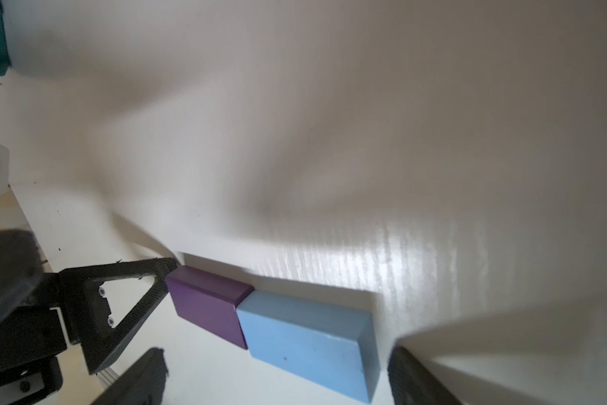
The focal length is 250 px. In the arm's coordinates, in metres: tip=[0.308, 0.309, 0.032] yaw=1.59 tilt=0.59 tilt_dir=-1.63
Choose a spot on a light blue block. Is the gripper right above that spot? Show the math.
Light blue block: at (307, 351)
Spot straight below the gripper: (288, 346)
Gap right in the image ≈ 0.009 m
Gap up in the image ≈ 0.003 m
Image right, in the arm's axes = (cos(yaw), sin(yaw)) = (cos(1.59), sin(1.59)) = (-0.019, 1.000)
Image up, in the arm's axes = (-sin(yaw), cos(yaw)) = (-1.000, -0.019)
Move = gap right · image right + gap up · image up = 0.009 · (-0.019, 1.000) + 0.003 · (-1.000, -0.019) = (-0.003, 0.009) m
New position = tip + move = (0.308, 0.309) + (-0.003, 0.009) = (0.305, 0.318) m
Distance to move = √((-0.003)² + 0.009²) = 0.009 m
Lined up (within 0.02 m)? 0.009 < 0.02, so yes
